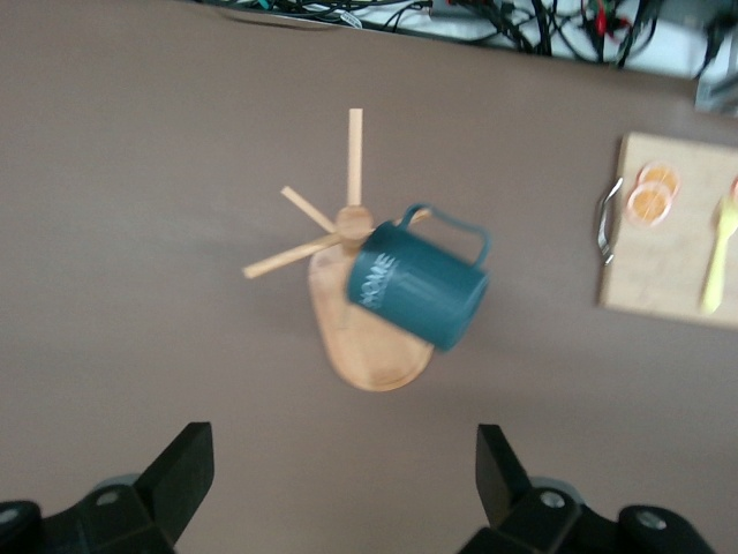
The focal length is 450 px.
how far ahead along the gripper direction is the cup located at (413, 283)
Approximately 7.3 inches.
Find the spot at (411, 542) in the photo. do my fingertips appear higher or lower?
The fingertips are higher in the photo.
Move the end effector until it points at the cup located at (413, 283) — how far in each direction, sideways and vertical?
Just 1.6 inches right and 1.8 inches up.
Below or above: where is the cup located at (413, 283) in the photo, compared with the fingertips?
In the photo, the cup located at (413, 283) is above the fingertips.
